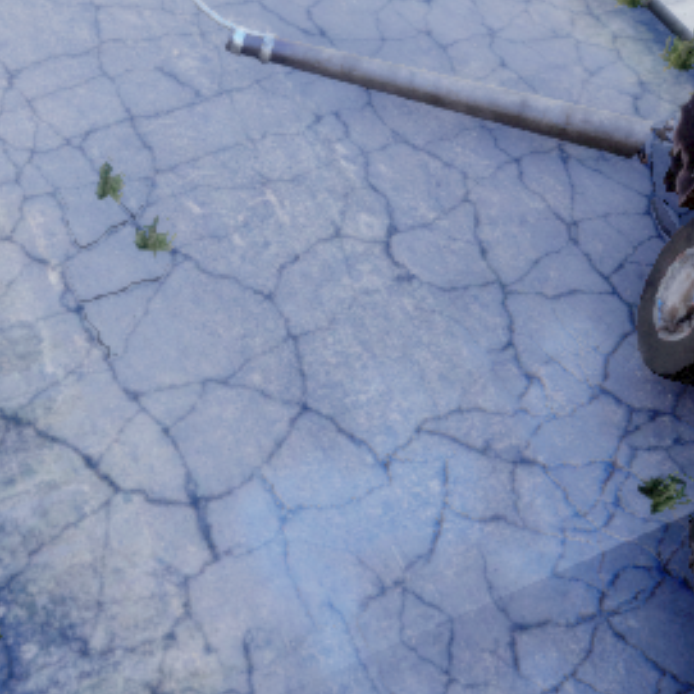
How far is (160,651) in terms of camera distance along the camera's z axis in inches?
194

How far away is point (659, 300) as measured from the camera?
705 centimetres

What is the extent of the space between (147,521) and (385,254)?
308 centimetres

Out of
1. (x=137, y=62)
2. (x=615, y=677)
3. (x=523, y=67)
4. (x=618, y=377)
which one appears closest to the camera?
(x=615, y=677)

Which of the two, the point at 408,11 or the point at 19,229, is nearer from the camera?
the point at 19,229

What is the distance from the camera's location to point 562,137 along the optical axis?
826 cm

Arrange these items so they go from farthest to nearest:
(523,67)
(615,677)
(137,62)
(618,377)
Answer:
1. (523,67)
2. (137,62)
3. (618,377)
4. (615,677)

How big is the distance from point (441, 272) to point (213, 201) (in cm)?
202

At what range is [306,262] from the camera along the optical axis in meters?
6.81

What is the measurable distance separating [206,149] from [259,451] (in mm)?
2929

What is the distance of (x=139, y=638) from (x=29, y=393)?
187 cm

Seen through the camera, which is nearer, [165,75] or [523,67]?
[165,75]

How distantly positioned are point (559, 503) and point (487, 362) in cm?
119

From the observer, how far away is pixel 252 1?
843 cm

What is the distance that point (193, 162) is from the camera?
7069 millimetres

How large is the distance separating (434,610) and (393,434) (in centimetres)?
127

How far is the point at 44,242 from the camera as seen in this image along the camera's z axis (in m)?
6.23

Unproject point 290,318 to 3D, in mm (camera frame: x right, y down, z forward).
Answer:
(-488, -227, 6481)

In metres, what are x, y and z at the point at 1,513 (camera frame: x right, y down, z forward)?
(-2.27, 1.09, 5.06)

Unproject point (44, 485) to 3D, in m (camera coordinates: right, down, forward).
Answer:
(-2.04, 0.93, 5.24)

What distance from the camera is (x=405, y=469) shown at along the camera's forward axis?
607 centimetres

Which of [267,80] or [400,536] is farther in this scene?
[267,80]

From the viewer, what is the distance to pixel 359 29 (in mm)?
8600
